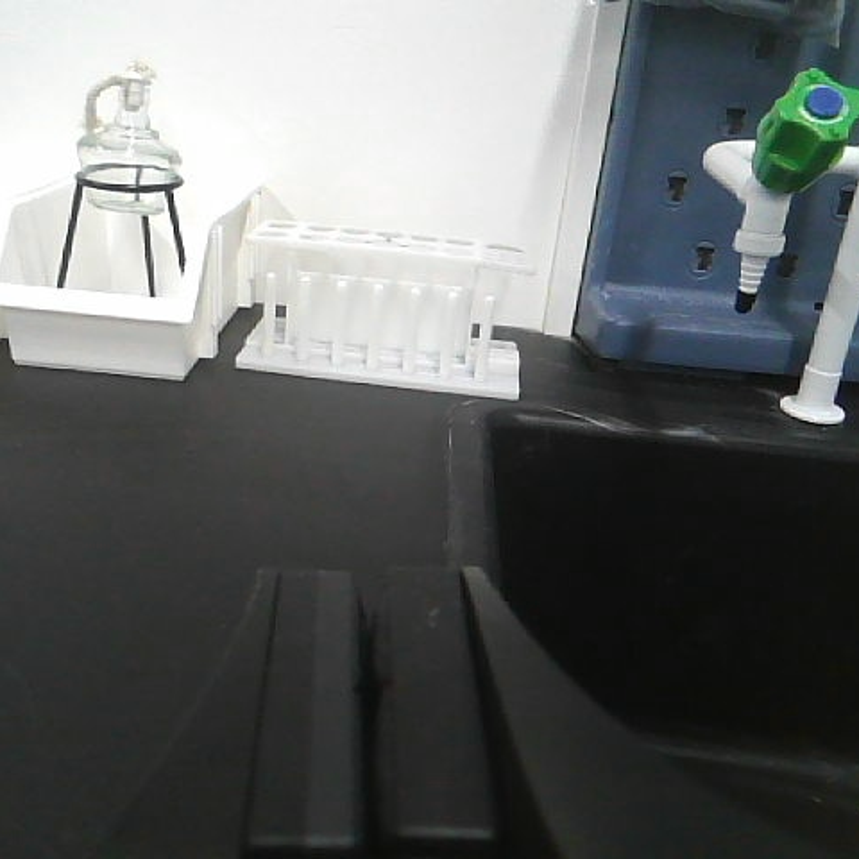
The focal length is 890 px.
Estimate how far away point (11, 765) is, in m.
0.329
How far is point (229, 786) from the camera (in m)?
0.076
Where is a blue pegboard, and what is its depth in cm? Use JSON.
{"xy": [704, 72], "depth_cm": 71.6}
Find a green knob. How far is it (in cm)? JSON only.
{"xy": [804, 133], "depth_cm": 41.8}
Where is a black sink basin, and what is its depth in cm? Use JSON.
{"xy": [736, 591], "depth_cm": 67.0}
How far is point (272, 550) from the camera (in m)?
0.471
